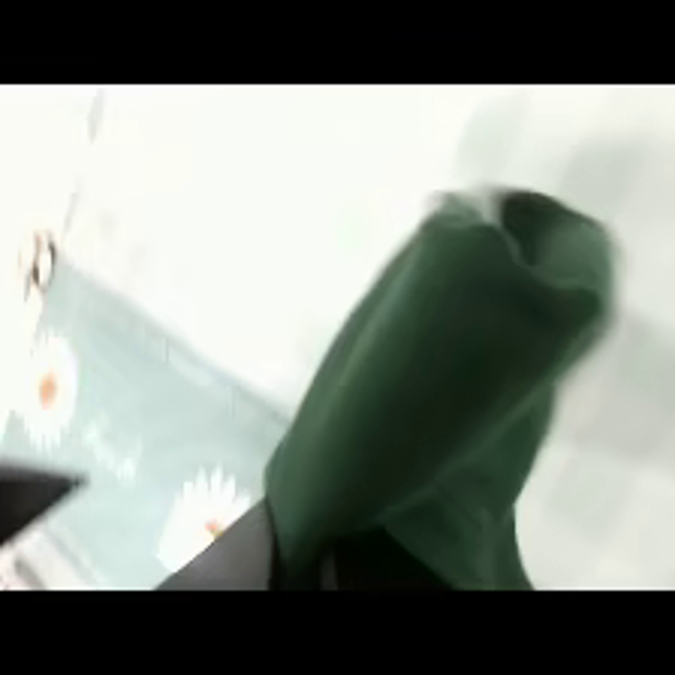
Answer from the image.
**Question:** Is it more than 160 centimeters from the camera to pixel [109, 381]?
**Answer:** no

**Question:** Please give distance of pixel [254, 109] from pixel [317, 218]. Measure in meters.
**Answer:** 0.109 meters or so.

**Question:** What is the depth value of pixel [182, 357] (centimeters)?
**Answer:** The depth is 60.6 centimeters.

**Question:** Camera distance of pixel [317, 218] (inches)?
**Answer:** Depth: 20.1 inches.

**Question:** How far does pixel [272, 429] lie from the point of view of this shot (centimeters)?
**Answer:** About 54.2 centimeters from the camera.

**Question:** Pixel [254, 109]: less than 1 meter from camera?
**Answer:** yes

